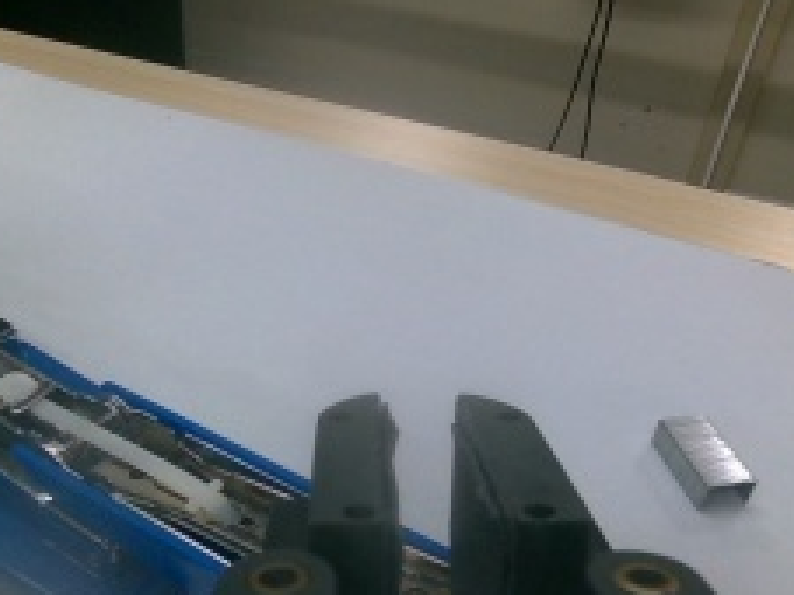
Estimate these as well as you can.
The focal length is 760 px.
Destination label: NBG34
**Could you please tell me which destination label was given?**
The destination label given is NBG34.

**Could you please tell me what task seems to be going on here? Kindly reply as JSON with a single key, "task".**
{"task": "loading staples into an open stapler"}

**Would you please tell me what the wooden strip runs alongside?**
The edge of the white surface.

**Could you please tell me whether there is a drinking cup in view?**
No, there isn't.

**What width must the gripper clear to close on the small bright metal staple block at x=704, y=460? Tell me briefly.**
Close to 15 mm.

